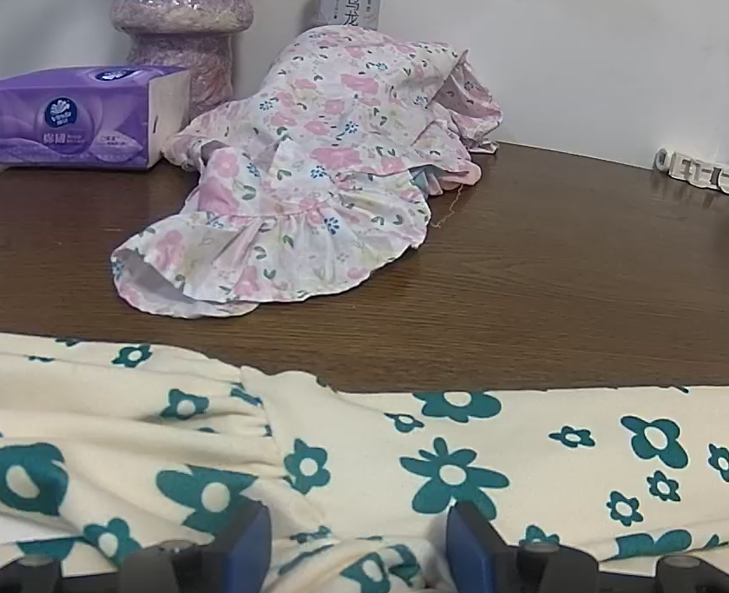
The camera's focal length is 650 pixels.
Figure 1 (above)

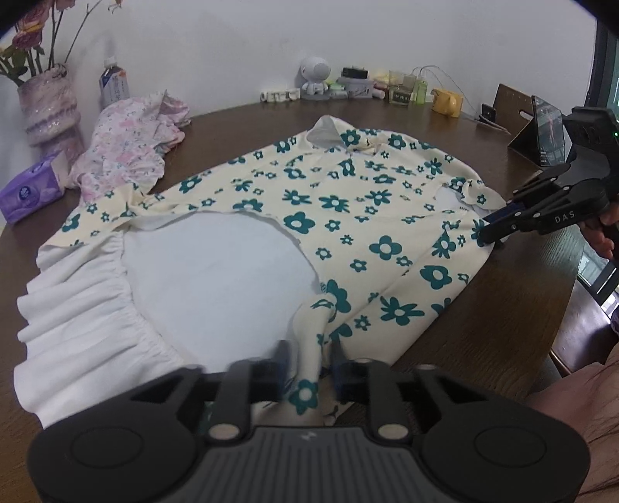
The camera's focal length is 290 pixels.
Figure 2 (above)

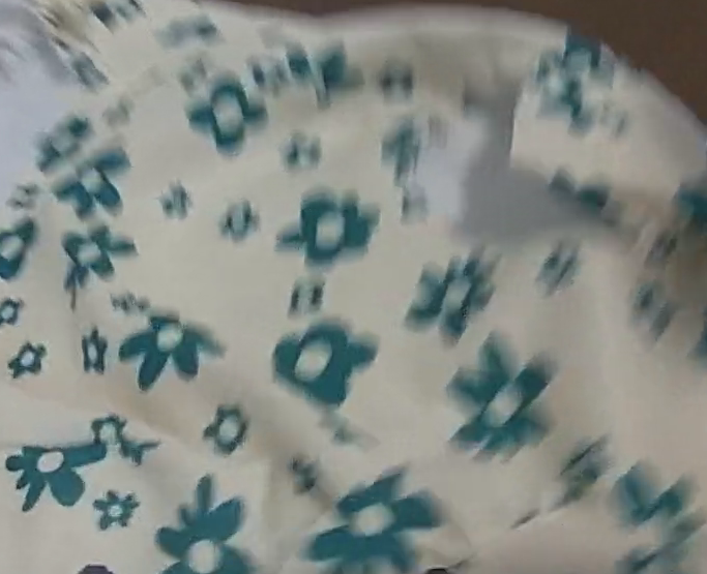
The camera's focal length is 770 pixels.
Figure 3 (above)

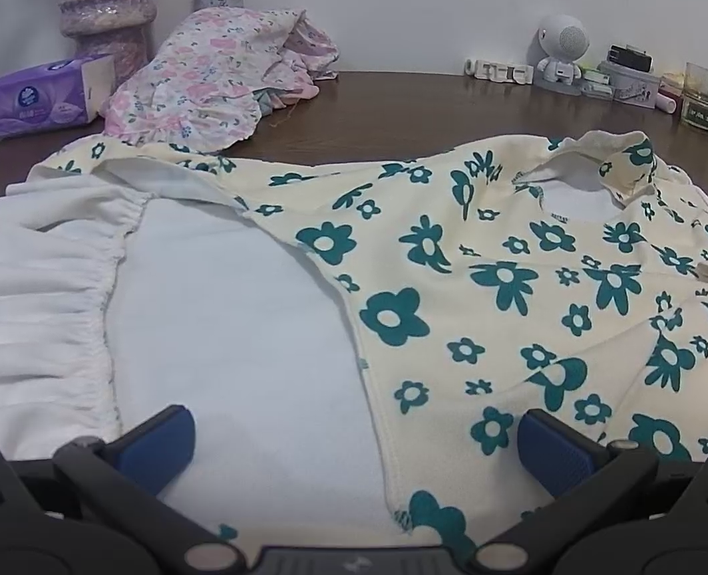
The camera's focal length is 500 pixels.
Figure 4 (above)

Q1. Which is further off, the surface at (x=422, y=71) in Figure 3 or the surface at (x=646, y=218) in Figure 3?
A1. The surface at (x=422, y=71) in Figure 3.

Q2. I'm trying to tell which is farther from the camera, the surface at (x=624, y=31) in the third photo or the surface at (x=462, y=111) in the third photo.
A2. The surface at (x=624, y=31) in the third photo.

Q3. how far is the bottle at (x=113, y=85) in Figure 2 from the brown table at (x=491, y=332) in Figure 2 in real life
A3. 28.8 inches.

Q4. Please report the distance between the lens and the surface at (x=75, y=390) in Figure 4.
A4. 6.3 inches.

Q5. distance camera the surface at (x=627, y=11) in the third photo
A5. 13.7 inches.

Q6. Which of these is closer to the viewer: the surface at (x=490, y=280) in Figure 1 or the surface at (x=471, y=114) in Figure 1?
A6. The surface at (x=490, y=280) in Figure 1.

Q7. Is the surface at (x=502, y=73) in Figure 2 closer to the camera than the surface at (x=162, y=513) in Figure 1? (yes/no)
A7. No.

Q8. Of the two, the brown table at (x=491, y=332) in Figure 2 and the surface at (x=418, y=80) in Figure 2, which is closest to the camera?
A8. The brown table at (x=491, y=332) in Figure 2.

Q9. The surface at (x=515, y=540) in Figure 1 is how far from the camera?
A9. 6.2 inches.

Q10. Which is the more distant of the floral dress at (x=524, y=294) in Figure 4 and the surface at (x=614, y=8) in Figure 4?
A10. The surface at (x=614, y=8) in Figure 4.

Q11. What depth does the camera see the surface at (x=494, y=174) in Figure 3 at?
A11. 10.6 inches.

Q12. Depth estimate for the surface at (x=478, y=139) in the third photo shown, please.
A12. 11.1 inches.

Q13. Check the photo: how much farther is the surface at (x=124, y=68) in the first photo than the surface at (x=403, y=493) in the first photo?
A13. 10.5 inches.

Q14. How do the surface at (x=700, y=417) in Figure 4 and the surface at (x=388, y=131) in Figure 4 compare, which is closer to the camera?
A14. The surface at (x=700, y=417) in Figure 4.

